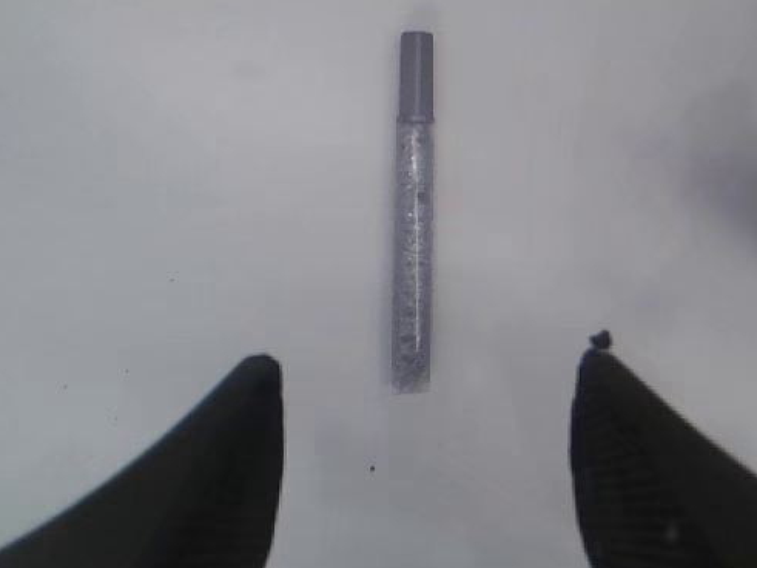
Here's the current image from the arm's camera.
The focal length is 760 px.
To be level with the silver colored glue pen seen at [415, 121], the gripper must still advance 0.16 meters.
